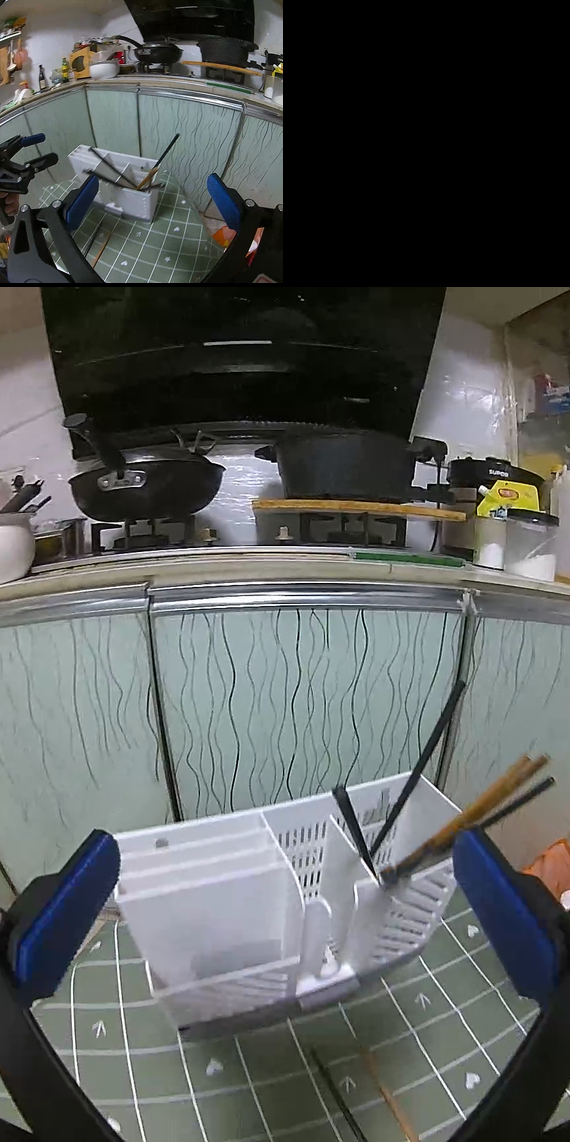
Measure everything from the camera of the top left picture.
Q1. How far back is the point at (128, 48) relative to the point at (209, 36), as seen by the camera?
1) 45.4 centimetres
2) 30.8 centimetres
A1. 1

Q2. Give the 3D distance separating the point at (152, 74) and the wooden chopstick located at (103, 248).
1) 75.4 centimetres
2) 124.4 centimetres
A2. 1

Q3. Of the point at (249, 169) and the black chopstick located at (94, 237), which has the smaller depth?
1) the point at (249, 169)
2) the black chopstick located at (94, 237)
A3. 2

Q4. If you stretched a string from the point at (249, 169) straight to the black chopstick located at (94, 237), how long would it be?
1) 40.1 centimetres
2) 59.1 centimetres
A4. 2

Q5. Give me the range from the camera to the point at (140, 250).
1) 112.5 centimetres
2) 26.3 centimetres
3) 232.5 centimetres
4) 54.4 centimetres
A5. 2

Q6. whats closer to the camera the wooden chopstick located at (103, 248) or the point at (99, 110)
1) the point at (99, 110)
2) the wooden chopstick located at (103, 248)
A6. 2

